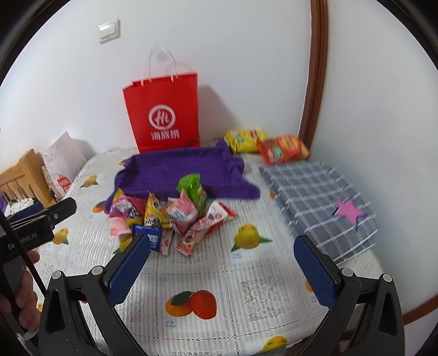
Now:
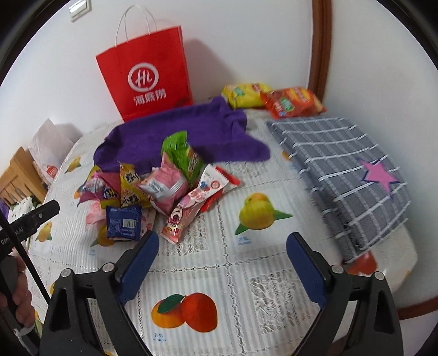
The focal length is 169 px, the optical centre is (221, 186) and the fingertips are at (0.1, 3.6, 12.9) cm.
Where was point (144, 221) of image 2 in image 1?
[163, 237]
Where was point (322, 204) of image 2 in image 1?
[296, 233]
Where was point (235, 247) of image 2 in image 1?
[231, 260]
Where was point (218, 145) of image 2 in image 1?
[221, 186]
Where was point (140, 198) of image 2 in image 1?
[161, 220]
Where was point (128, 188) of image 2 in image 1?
[154, 212]
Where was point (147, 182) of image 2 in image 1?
[171, 210]
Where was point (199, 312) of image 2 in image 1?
[203, 304]
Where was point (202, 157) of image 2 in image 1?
[207, 194]
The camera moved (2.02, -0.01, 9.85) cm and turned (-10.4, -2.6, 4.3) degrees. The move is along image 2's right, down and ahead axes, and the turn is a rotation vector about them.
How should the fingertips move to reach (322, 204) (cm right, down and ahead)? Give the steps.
Same point in image 1: (296, 233)
Lens distortion: too large to triangulate
Estimated depth ≈ 22.5 cm
Right of the camera ≈ 15.5 cm
Down from the camera ≈ 2.7 cm
From the fingertips = (right, down, depth) − fingertips = (15.5, 2.7, 22.5) − (0.1, 3.6, 12.9) = (15.4, -0.9, 9.6) cm
Between the fingers? no
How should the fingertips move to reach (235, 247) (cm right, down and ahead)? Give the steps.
Same point in image 1: (231, 260)
Lens distortion: too large to triangulate
Estimated depth ≈ 20.9 cm
Right of the camera ≈ 1.8 cm
Down from the camera ≈ 8.0 cm
From the fingertips = (right, down, depth) − fingertips = (1.8, 8.0, 20.9) − (0.1, 3.6, 12.9) = (1.7, 4.4, 8.0) cm
Between the fingers? no
